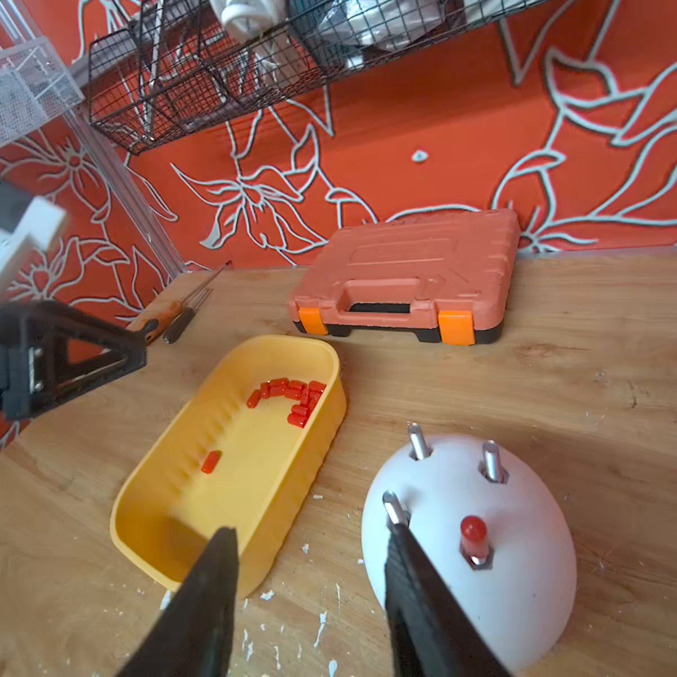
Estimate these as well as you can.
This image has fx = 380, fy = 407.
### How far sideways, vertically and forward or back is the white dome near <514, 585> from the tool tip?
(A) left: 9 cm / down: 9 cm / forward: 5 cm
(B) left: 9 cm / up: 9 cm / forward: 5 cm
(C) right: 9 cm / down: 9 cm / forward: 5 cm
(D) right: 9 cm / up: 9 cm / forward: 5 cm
C

